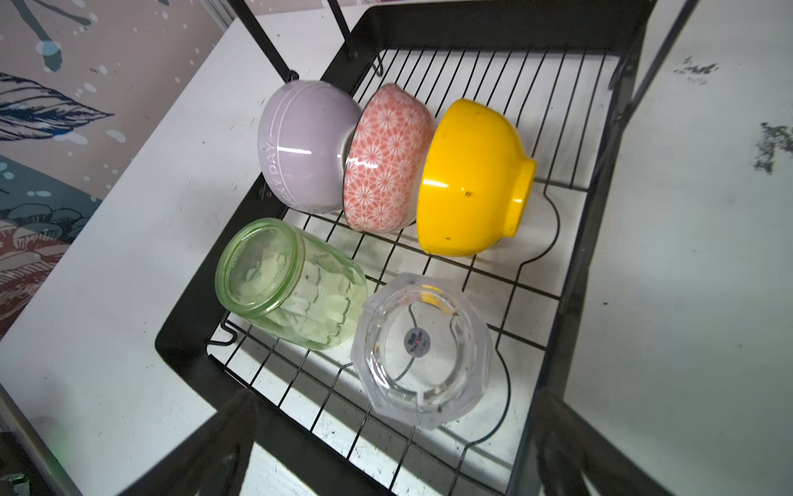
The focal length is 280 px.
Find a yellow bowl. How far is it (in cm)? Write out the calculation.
Position in the image: (477, 178)
Edge pixels: (424, 169), (527, 200)
Apparent span = √((527 - 424)² + (200 - 169)²) = 108 px
Real span ≈ 6.8 cm
Depth = focal length · real span / apparent span = 280 · 6.8 / 108 = 17.6 cm
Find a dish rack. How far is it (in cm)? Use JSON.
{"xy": [543, 60], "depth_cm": 30.1}
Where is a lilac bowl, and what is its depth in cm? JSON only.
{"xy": [312, 114], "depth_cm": 21.8}
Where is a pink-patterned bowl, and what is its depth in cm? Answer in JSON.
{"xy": [392, 138], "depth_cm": 18.7}
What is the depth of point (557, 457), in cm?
7.9
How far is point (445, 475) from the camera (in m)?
0.20
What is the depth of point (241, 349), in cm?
28.7
